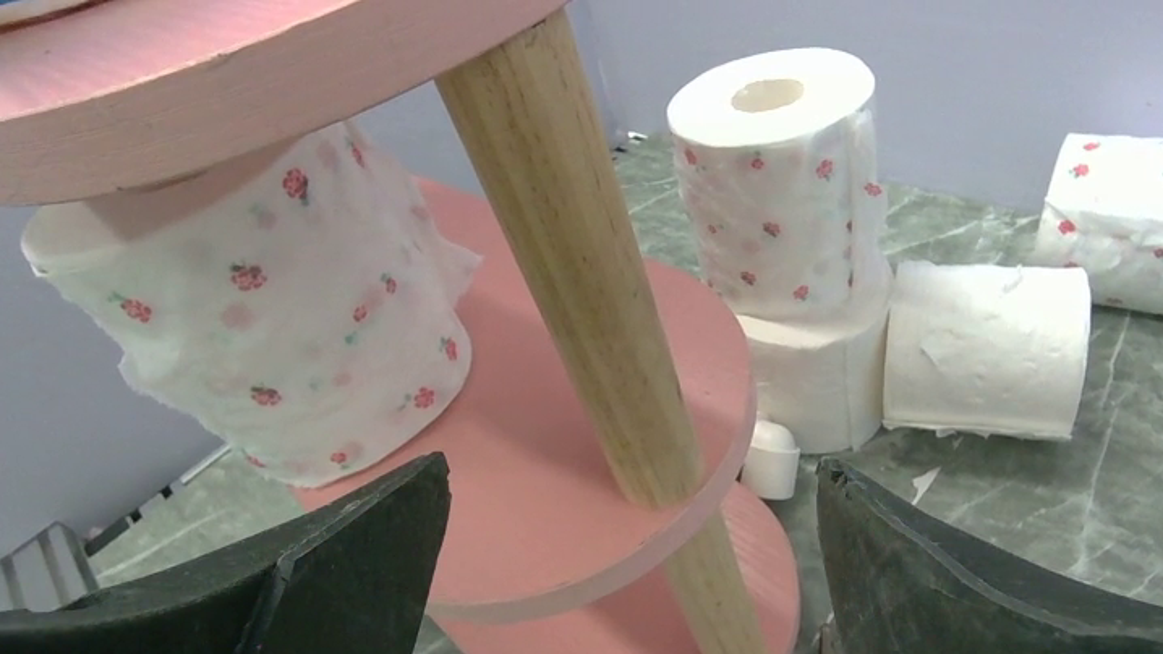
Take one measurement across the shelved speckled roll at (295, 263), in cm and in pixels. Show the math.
Actual size ≈ 11.9 cm
Edges: (144, 394), (404, 170)
Size in the image = √((404 − 144)² + (394 − 170)²) = 343 px
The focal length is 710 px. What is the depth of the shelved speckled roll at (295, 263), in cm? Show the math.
Depth = focal length × actual size ÷ size in the image = 710 × 11.9 ÷ 343 = 24.6 cm
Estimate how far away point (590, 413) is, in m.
0.207
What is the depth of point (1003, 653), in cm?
6.9
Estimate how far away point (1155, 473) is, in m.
0.403
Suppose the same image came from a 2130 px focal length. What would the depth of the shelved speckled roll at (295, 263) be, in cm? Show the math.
Depth = focal length × actual size ÷ size in the image = 2130 × 11.9 ÷ 343 = 73.9 cm
